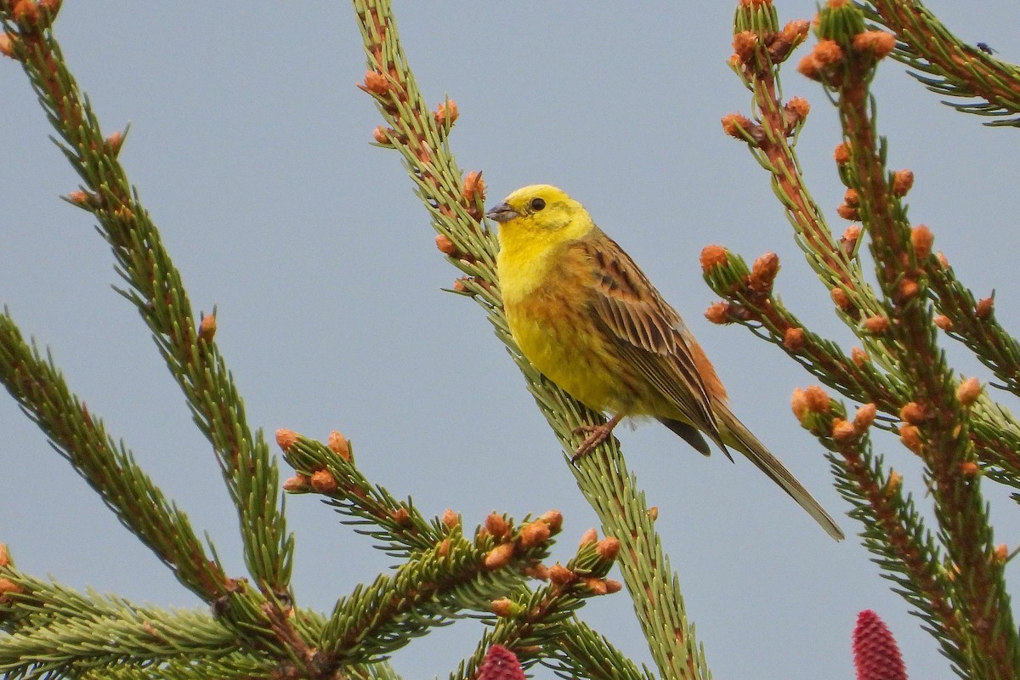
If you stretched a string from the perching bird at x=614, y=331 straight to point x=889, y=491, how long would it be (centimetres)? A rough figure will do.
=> 25 centimeters
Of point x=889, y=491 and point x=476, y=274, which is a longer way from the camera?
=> Point x=476, y=274
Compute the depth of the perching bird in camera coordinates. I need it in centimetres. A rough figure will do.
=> 56 centimeters
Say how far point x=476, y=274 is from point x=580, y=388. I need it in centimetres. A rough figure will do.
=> 5 centimeters
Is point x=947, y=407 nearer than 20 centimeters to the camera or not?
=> No
